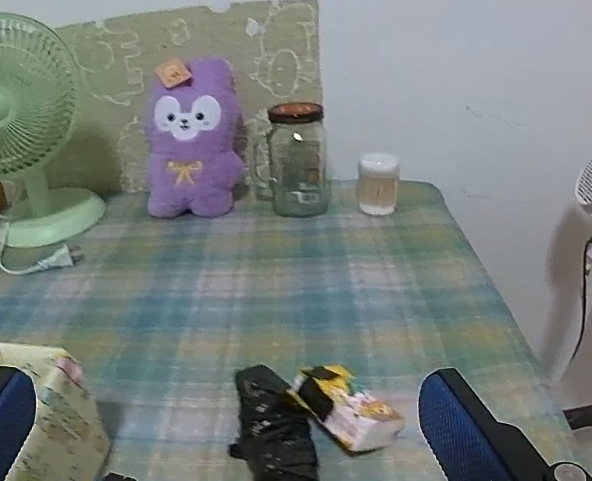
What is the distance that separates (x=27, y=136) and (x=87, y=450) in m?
0.40

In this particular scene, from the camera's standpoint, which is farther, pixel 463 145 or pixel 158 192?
pixel 463 145

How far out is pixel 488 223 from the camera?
79.0 cm

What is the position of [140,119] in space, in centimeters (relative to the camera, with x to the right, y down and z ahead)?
(-23.7, -18.8, 69.8)

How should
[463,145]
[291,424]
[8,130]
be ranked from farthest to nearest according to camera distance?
[463,145] > [8,130] > [291,424]

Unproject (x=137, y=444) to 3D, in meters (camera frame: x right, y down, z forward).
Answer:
(-0.113, 0.152, 0.319)

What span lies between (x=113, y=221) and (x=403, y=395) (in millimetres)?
477

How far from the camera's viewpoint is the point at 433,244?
570 millimetres

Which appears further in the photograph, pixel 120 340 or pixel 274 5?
pixel 274 5

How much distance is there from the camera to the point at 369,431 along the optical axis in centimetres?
28.7

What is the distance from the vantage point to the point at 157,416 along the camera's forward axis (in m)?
0.34

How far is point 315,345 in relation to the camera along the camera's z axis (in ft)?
1.37

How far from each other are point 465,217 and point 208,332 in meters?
0.52

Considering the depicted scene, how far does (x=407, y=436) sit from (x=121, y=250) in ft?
1.36

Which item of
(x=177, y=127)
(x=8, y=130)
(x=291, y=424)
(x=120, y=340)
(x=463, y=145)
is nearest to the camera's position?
(x=291, y=424)

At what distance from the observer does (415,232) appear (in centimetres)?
59.7

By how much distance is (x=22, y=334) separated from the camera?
42.7 centimetres

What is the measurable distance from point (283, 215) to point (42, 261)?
1.053ft

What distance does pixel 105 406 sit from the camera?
0.35 m

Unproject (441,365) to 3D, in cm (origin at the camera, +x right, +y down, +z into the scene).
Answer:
(12.6, 10.5, 38.7)

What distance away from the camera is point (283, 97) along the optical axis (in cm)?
69.0

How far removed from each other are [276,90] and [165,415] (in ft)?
1.63

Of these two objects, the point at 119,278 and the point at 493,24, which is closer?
the point at 119,278
